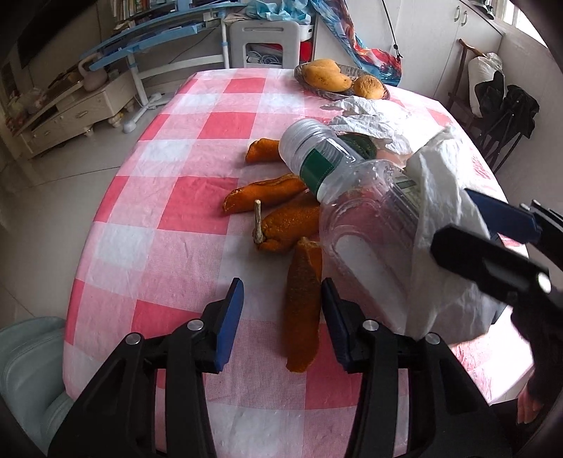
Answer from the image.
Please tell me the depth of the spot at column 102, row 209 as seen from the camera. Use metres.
~0.149 metres
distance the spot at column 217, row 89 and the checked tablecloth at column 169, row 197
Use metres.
~0.203 metres
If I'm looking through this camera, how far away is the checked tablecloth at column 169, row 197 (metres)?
~0.159 metres
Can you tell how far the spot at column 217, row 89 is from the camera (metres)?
~0.259 metres
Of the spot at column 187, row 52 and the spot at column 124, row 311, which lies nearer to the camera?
the spot at column 124, row 311
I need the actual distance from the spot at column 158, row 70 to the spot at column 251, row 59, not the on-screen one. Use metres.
~0.562 metres
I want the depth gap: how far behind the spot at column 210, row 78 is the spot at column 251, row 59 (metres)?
~0.563 metres
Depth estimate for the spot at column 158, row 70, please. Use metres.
~0.859 metres
